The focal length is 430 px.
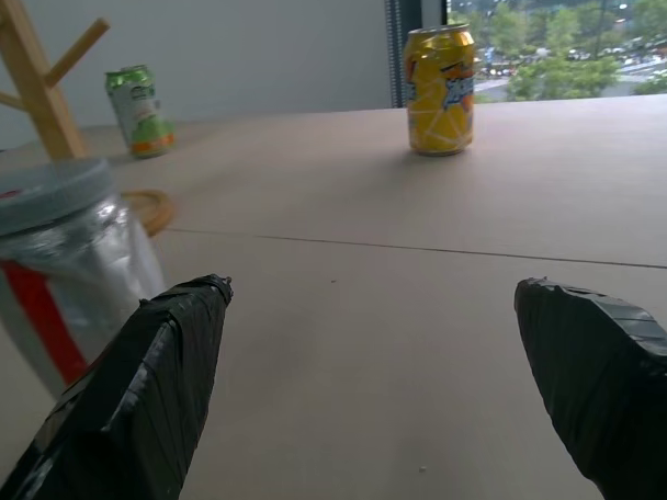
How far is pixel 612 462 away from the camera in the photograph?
0.069 m

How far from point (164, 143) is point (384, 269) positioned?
0.456 metres

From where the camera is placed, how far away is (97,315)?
0.482 feet

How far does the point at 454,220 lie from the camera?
1.011 feet

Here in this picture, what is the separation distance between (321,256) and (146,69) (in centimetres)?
43.0

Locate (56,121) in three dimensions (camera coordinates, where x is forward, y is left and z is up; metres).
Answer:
(0.340, 0.223, 0.104)

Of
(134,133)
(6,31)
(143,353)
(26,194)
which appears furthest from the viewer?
(134,133)

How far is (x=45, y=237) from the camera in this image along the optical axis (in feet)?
0.430

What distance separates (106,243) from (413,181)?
28.8 cm

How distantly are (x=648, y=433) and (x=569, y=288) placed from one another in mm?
31

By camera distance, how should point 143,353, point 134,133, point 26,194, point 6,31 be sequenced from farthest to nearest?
point 134,133 → point 6,31 → point 26,194 → point 143,353

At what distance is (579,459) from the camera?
77mm

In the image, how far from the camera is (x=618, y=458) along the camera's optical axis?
0.222 ft

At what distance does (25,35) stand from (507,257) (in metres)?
0.382

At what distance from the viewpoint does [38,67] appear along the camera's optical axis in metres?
0.325

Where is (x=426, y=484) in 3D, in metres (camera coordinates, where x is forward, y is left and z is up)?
(0.130, -0.028, -0.071)

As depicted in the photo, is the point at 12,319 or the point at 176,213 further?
the point at 176,213

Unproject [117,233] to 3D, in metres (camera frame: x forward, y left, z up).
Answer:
(0.149, 0.075, 0.006)

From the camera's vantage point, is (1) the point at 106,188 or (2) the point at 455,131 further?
(2) the point at 455,131

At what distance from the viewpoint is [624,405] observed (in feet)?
0.216

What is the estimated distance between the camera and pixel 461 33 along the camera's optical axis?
37.8 cm

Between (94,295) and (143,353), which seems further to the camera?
(94,295)

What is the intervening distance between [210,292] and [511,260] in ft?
0.688
